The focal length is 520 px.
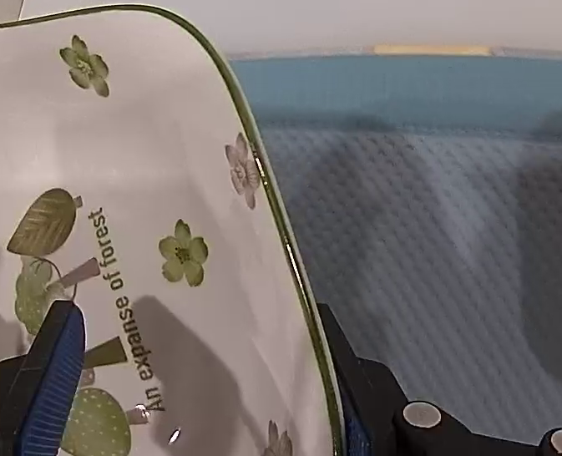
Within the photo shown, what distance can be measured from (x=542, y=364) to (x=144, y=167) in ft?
0.606

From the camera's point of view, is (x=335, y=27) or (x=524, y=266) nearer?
(x=524, y=266)

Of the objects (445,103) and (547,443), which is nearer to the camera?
(547,443)

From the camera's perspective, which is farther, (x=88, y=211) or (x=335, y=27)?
(x=335, y=27)

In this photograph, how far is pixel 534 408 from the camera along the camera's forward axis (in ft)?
0.653

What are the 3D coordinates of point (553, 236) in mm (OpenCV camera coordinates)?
(121, 7, 203)

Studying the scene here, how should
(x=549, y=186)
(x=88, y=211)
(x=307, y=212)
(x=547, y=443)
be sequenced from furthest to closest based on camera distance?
(x=307, y=212) > (x=549, y=186) > (x=88, y=211) > (x=547, y=443)

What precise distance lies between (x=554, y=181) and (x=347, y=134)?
104 millimetres

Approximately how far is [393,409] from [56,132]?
129 millimetres

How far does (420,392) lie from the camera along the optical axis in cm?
22.0

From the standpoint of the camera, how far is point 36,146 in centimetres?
15.7

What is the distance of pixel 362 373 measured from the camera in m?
0.098

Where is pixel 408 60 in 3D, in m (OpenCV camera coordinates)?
(0.065, -0.079, 0.236)

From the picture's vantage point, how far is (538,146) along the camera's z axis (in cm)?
21.1

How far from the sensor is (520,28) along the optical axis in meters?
0.221

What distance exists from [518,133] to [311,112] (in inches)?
4.16

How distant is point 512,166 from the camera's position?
215 millimetres

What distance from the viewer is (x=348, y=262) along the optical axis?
0.241m

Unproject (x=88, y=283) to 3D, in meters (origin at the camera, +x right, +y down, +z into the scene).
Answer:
(-0.060, 0.019, 0.155)

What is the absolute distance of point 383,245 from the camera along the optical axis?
0.235 meters

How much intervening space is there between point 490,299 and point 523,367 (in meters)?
0.035

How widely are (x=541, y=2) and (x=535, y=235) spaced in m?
0.115

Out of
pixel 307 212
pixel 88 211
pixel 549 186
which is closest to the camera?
pixel 88 211
